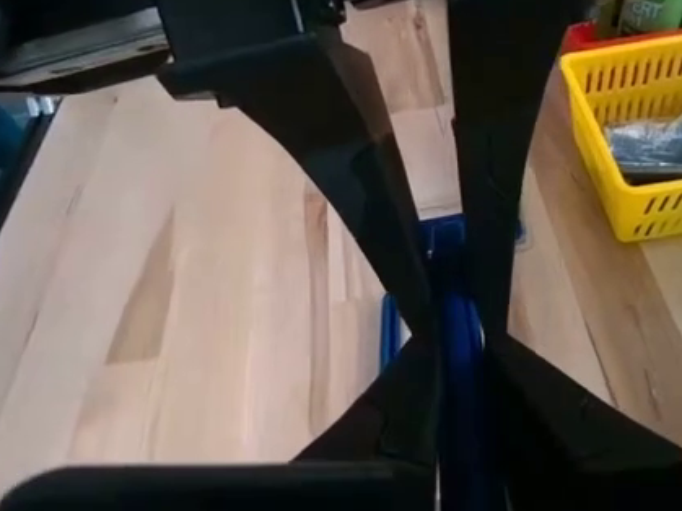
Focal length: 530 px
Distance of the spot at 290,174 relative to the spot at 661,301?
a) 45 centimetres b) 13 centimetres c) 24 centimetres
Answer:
c
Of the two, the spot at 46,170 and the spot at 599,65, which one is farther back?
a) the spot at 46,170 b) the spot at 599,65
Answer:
a
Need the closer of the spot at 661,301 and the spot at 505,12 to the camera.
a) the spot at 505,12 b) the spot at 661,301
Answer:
a
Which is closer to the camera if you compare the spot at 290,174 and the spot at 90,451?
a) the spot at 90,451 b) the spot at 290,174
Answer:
a
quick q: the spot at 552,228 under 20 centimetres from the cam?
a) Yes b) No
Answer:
b
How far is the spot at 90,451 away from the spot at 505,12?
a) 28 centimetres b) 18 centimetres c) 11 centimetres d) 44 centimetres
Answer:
a
